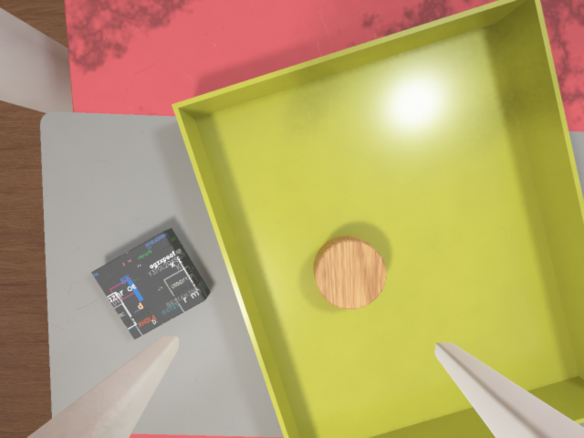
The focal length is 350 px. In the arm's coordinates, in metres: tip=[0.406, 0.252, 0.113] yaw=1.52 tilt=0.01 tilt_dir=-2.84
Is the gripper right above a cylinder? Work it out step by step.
Cylinder: pixel (349, 272)
Going straight down, the gripper lands at: (296, 254)
Offset right in the image ≈ 0.040 m
Offset up in the image ≈ -0.008 m
Image right, in the arm's axes = (cos(yaw), sin(yaw)) = (cos(1.52), sin(1.52)) = (0.051, 0.999)
Image up, in the arm's axes = (-sin(yaw), cos(yaw)) = (-0.999, 0.051)
Move = offset right × image right + offset up × image up = 0.040 × (0.051, 0.999) + (-0.008) × (-0.999, 0.051) = (0.010, 0.040) m
New position = tip + move = (0.406, 0.252) + (0.010, 0.040) = (0.416, 0.292) m
Distance to move = √(0.010² + 0.040²) = 0.041 m
Lined up (within 0.02 m)? 0.041 ≥ 0.02, so no
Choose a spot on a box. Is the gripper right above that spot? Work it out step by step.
Box: pixel (151, 283)
Going straight down, the gripper lands at: (296, 254)
Offset right in the image ≈ -0.114 m
Offset up in the image ≈ -0.023 m
Image right, in the arm's axes = (cos(yaw), sin(yaw)) = (cos(1.52), sin(1.52)) = (0.051, 0.999)
Image up, in the arm's axes = (-sin(yaw), cos(yaw)) = (-0.999, 0.051)
Move = offset right × image right + offset up × image up = -0.114 × (0.051, 0.999) + (-0.023) × (-0.999, 0.051) = (0.017, -0.115) m
New position = tip + move = (0.406, 0.252) + (0.017, -0.115) = (0.423, 0.137) m
Distance to move = √(0.017² + (-0.115)²) = 0.116 m
Lined up (within 0.02 m)? 0.116 ≥ 0.02, so no
